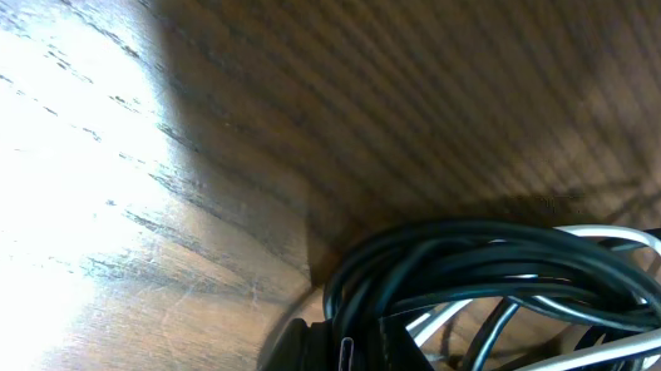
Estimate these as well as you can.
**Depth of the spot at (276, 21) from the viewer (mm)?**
Approximately 71 mm.

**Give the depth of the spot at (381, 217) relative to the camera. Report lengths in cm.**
Approximately 10 cm.

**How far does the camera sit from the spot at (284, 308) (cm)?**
Approximately 11 cm.

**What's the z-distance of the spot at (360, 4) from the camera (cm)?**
Approximately 7 cm.

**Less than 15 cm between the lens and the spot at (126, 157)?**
Yes.

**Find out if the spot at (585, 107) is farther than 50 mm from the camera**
Yes.

